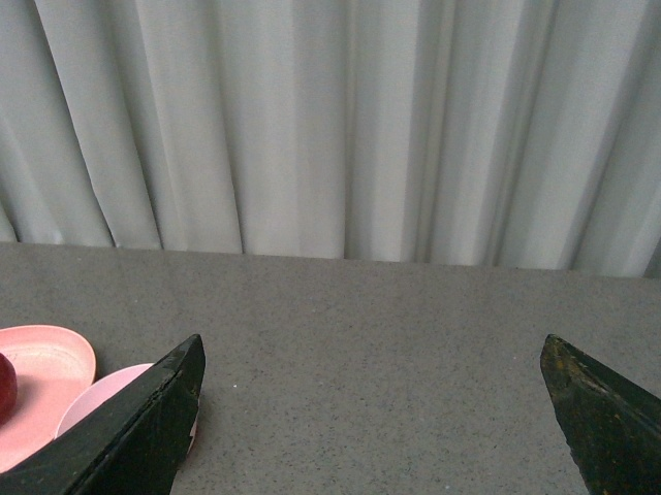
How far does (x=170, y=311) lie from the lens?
0.573 meters

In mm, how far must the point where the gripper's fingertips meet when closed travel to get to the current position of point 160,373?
46

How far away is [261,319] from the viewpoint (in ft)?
1.835

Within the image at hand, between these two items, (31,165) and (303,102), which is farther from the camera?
(31,165)

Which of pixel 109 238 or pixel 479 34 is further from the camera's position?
pixel 109 238

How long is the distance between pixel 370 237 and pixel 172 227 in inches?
13.23

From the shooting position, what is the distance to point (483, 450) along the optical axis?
0.391 m

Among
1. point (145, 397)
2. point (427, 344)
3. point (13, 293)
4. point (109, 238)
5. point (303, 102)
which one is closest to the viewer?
point (145, 397)

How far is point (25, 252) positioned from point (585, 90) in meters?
0.923

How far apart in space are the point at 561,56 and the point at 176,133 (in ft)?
1.784

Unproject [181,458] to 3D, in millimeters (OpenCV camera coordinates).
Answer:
(-33, 45, 89)

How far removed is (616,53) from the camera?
0.511 meters

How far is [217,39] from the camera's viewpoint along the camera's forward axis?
21.48 inches

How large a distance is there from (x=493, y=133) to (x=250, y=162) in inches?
14.00

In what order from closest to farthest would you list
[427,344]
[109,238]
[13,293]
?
[427,344]
[13,293]
[109,238]

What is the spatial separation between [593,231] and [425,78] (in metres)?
0.387

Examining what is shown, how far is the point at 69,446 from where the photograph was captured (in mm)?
64

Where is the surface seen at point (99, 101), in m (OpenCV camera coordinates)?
(-0.323, -0.211, 0.569)

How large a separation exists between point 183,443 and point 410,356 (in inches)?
17.13

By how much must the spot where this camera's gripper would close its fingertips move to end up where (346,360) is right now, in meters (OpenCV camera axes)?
(0.011, 0.107, 0.392)

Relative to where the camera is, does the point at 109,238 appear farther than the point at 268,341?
Yes

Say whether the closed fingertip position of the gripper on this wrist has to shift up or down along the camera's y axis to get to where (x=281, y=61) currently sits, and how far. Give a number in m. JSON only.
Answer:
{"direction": "up", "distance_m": 0.273}

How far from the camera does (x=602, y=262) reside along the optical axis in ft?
2.233

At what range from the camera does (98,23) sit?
0.532m

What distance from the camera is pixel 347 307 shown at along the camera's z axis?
578mm

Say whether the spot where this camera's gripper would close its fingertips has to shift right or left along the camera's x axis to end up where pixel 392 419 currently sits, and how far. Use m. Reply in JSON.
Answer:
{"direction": "right", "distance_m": 0.056}

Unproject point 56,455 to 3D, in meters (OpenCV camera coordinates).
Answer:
(-0.042, 0.031, 0.063)
